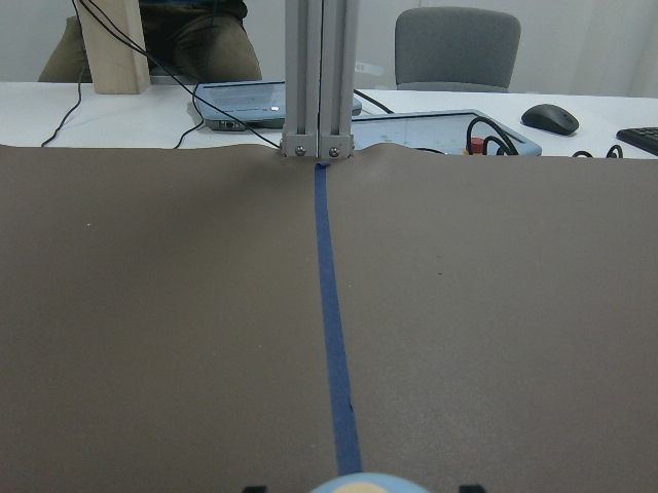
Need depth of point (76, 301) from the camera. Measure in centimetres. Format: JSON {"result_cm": 28.1}
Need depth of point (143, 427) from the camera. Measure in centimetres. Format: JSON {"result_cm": 21.1}
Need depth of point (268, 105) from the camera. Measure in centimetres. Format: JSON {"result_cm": 90.1}
